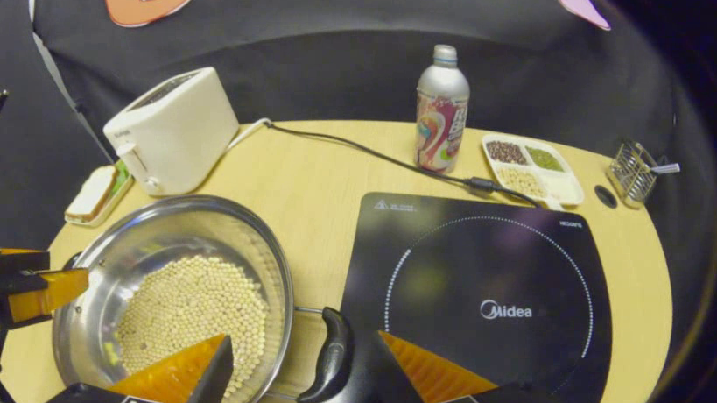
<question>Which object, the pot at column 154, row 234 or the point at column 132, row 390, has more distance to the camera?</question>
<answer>The pot at column 154, row 234.</answer>
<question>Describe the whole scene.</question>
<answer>A light wooden table with a curved edge holds a white toaster, a sandwich, a metal pot of pale round beans and a black cooktop. Toward the back are a silver bottle with a colorful label, a divided white tray of beans and a small wire holder. Dark fabric hangs behind the table, and orange and black gripper parts show at the bottom and left.</answer>
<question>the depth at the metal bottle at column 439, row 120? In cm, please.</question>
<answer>Around 32 centimeters.</answer>
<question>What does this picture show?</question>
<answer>It shows a tabletop cooking setup with a pot of beans, a black cooktop, a toaster and a few other items, seen with robot grippers in the foreground.</answer>
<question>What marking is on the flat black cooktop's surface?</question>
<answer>It has a dotted circle with a white Midea logo inside it.</answer>
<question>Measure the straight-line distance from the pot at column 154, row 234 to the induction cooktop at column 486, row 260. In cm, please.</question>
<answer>Around 33 centimeters.</answer>
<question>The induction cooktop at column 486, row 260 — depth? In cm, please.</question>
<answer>Around 22 centimeters.</answer>
